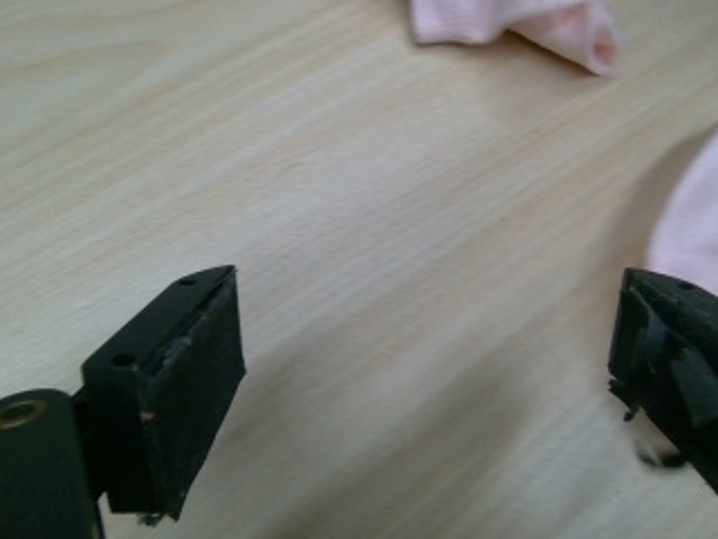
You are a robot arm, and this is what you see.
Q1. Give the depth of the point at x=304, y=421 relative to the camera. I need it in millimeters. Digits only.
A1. 114

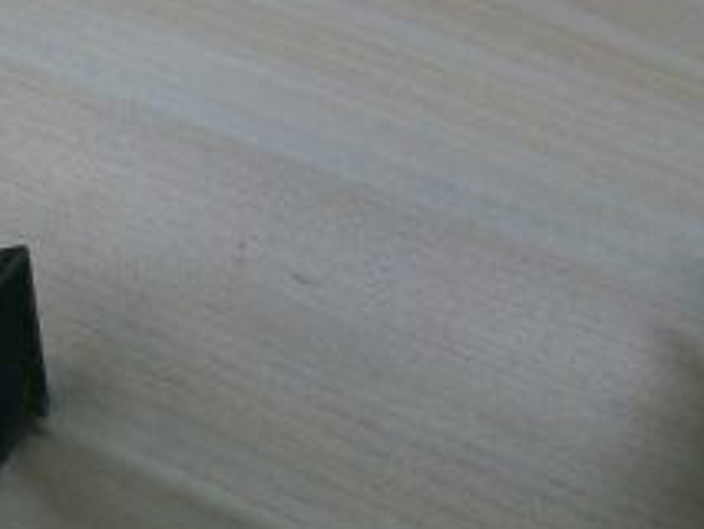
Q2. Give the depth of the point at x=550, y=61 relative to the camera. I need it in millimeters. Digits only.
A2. 123

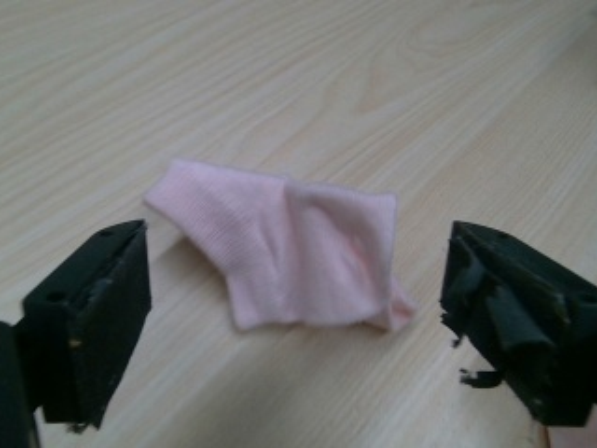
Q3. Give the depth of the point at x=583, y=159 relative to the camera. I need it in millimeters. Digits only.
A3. 235

